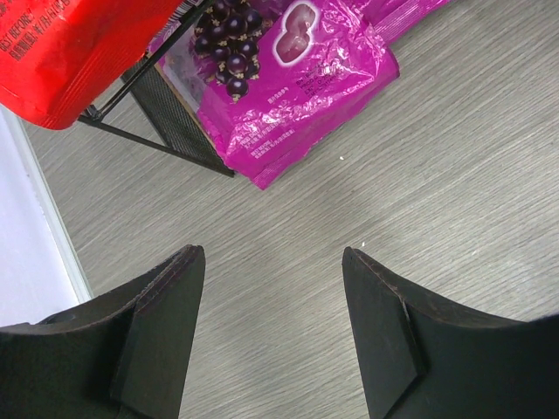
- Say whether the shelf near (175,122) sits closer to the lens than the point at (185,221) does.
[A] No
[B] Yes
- B
